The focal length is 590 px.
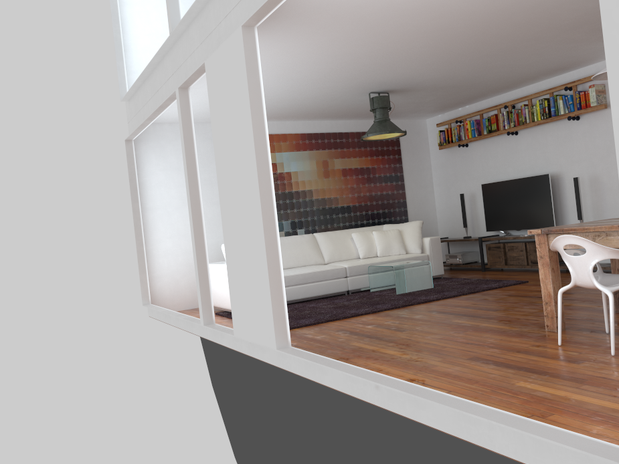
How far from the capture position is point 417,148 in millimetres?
9818

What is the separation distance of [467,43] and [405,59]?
2.12 ft

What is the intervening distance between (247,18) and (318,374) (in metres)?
2.23

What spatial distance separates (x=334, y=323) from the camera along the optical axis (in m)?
5.58

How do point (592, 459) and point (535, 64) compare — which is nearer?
point (592, 459)

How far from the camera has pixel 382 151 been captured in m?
9.48

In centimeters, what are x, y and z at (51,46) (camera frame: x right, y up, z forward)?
(-358, 258, 825)

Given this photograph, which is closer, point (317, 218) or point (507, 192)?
point (507, 192)

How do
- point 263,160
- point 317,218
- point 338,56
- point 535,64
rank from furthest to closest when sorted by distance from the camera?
point 317,218 → point 535,64 → point 338,56 → point 263,160

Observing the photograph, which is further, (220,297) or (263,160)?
(220,297)

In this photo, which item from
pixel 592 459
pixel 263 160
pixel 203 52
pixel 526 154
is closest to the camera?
pixel 592 459

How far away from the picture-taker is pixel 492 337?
13.9 feet

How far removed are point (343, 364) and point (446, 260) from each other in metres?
6.97

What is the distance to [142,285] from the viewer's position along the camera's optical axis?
24.6 feet

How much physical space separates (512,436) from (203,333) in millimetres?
3834

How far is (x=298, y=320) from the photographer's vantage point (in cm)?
584

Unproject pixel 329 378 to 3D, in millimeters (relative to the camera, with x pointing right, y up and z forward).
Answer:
(116, -842, 3414)

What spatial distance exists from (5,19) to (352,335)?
6317 mm

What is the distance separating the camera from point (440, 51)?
579cm

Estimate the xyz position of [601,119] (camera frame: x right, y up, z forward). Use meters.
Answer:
(3.51, 1.35, 7.05)

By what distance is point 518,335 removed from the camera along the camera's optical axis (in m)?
4.21

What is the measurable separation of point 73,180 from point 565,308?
22.5ft

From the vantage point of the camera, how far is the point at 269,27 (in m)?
4.61
